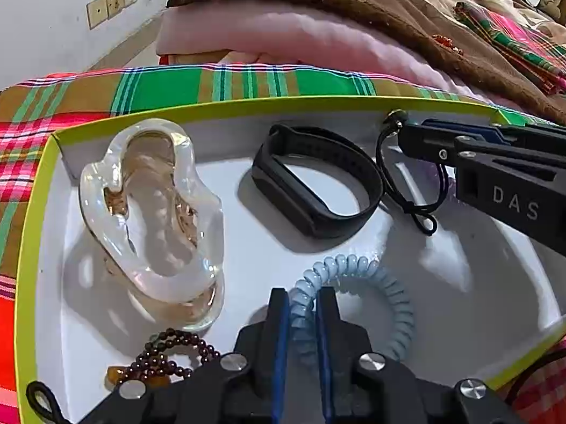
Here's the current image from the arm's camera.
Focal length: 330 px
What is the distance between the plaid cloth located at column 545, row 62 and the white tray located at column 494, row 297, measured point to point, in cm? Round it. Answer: Approximately 55cm
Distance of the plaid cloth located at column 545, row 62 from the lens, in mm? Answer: Approximately 433mm
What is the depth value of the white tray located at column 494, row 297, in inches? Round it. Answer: Approximately 6in
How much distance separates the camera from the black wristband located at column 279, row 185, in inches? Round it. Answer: Approximately 6in
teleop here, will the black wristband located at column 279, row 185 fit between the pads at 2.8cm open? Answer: No
